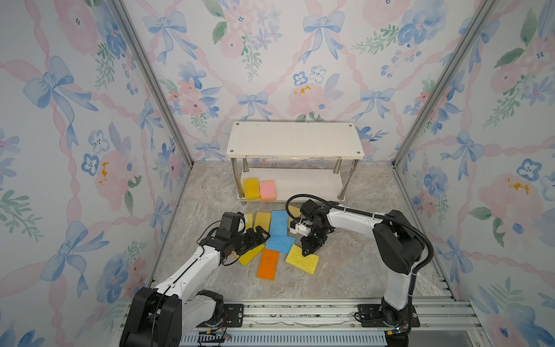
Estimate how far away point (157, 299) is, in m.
0.440
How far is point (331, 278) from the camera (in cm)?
84.0
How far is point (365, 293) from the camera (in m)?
0.808
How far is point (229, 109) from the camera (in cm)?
102.0
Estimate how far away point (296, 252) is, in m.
0.874
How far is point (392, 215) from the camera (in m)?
0.537
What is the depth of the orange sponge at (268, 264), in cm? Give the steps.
Real size: about 11.4 cm
Opposite edges: (265, 278), (271, 249)
Apparent size = sqrt((271 - 265)^2 + (278 - 249)^2) = 30 px
Focal length: about 220 px
Depth = focal length * real size / apparent size = 220 * 11.4 / 30 = 83.6 cm
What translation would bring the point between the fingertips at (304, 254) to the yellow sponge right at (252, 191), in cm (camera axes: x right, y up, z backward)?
-22.8, 25.4, -10.7
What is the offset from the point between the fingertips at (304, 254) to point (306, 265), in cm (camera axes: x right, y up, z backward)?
0.4, -3.3, 2.8
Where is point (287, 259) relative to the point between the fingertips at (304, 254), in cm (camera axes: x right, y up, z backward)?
-7.0, -1.4, 1.8
